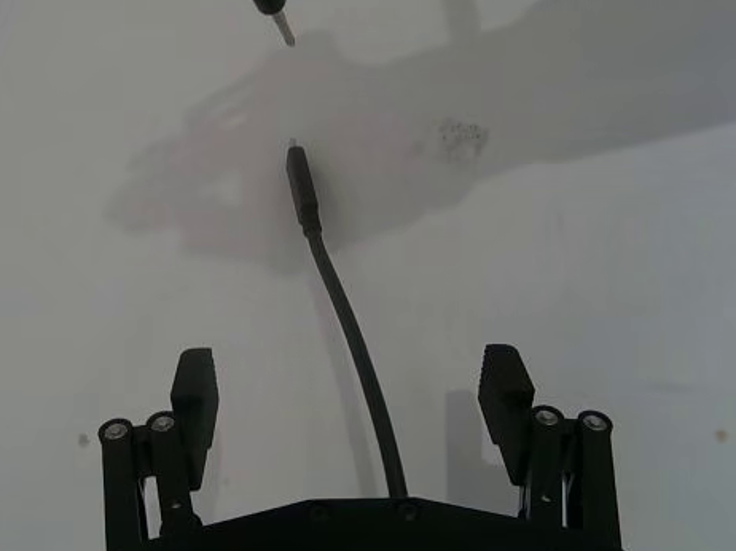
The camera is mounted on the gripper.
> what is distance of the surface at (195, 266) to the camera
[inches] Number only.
9.4
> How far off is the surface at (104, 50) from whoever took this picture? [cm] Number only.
29.7
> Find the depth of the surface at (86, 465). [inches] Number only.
8.7
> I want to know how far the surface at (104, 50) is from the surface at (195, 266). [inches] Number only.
5.3
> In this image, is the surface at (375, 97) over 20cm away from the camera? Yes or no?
Yes
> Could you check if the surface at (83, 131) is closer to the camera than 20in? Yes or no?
Yes
